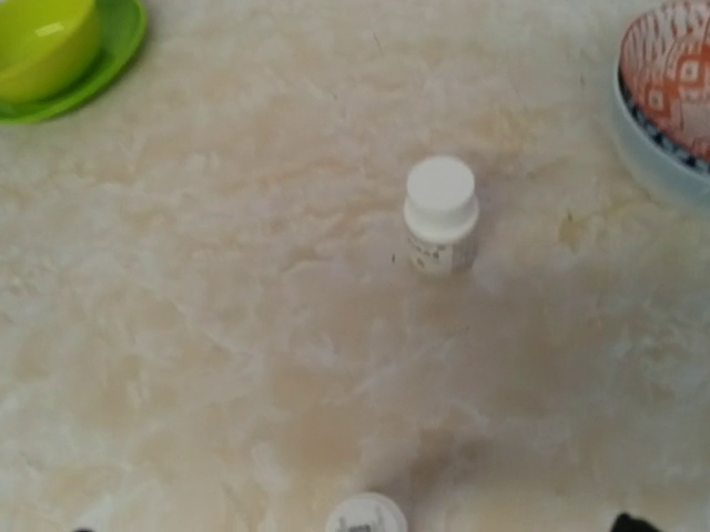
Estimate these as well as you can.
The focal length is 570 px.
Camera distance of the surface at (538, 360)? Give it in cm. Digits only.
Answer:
25.1
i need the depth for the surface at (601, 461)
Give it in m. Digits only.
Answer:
0.225
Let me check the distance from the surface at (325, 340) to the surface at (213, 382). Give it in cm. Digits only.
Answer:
5.8
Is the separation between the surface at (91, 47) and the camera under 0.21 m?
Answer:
No.
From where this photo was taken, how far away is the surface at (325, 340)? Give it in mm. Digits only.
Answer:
269
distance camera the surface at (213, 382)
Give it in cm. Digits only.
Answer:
26.6
